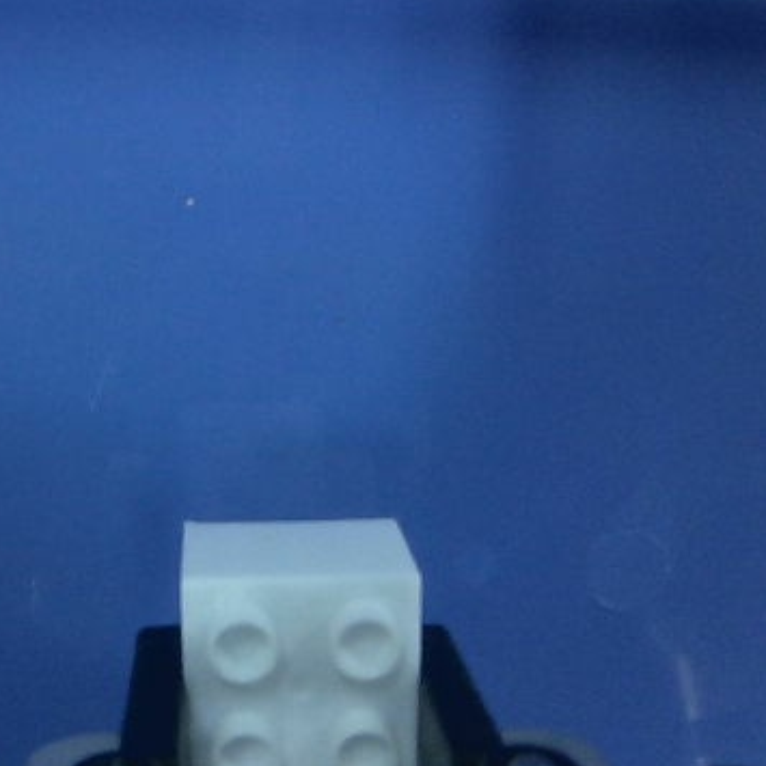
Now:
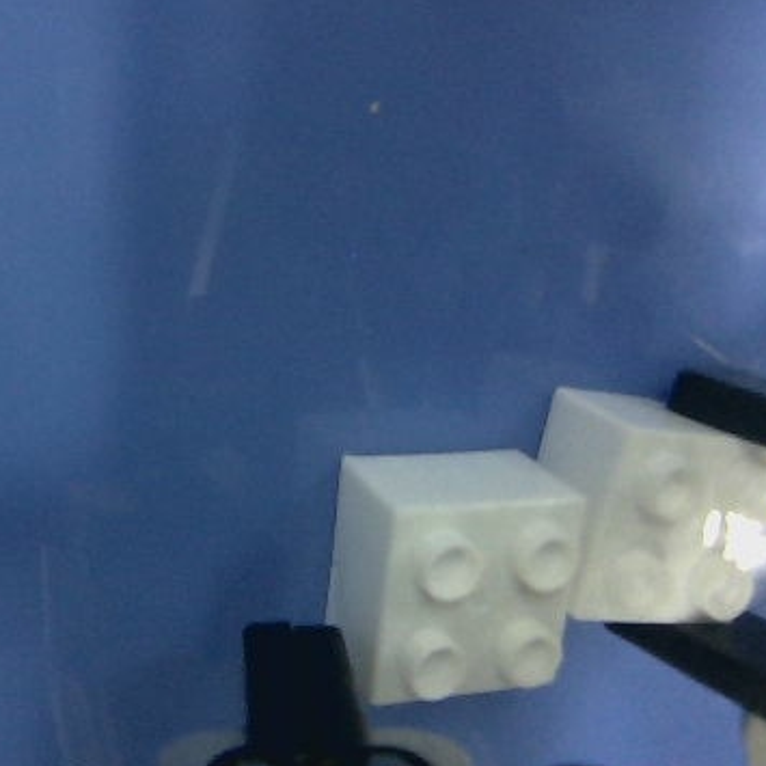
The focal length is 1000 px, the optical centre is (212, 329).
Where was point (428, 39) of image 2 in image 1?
[234, 150]
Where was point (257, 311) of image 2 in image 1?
[105, 365]
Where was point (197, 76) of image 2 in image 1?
[46, 182]
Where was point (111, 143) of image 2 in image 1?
out of view
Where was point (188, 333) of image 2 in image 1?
[49, 380]
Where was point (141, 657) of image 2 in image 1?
[20, 655]
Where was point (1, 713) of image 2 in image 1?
out of view
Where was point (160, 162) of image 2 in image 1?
[20, 246]
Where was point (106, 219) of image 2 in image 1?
out of view
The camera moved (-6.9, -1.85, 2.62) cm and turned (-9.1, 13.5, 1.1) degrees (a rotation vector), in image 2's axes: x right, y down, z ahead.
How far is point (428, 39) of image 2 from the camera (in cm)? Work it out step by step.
Match in image 1: (234, 150)
Lens distortion: small
With the camera's turn undone = (234, 150) rotated by (9.1, -13.5, -1.1) degrees = (-15, -25)
Disparity in x = -15 - 428 = -443 px
Pixels from centre = -15 - 212 = -227 px
Depth = (focal length * move right - pixels from centre * move ahead) / disparity = (1000 * (-6.9) - (-227) * 2.62) / (-443) = (-6900 - (-594.74)) / (-443) = -6305.26 / (-443) = 14.2 cm
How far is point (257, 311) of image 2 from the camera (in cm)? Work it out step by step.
Match in image 1: (105, 365)
Lens distortion: small
With the camera's turn undone = (105, 365) rotated by (9.1, -13.5, -1.1) degrees = (-147, 207)
Disparity in x = -147 - 257 = -404 px
Pixels from centre = -147 - 212 = -359 px
Depth = (focal length * move right - pixels from centre * move ahead) / disparity = (1000 * (-6.9) - (-359) * 2.62) / (-404) = (-6900 - (-940.58)) / (-404) = -5959.42 / (-404) = 14.8 cm
